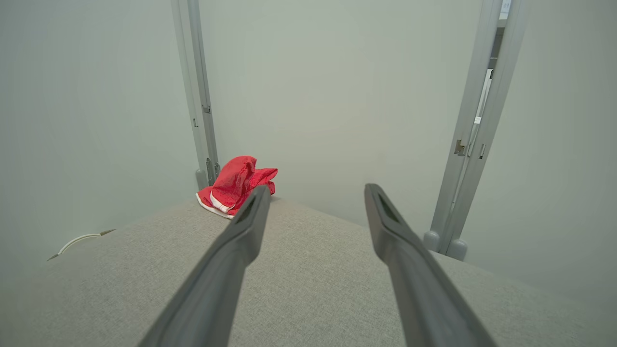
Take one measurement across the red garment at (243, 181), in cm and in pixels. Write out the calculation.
True size ≈ 16.1 cm
Edge pixels: (202, 205), (267, 168)
Apparent size = √((267 − 202)² + (205 − 168)²) = 75 px
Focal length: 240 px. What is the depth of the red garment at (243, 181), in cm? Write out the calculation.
Depth = focal length × true size / apparent size = 240 × 16.1 / 75 = 51.5 cm
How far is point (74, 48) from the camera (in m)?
0.64
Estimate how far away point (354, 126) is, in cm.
69.9
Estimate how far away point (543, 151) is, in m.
0.47
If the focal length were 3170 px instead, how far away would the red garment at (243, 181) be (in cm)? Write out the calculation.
Depth = focal length × true size / apparent size = 3170 × 16.1 / 75 = 680.5 cm
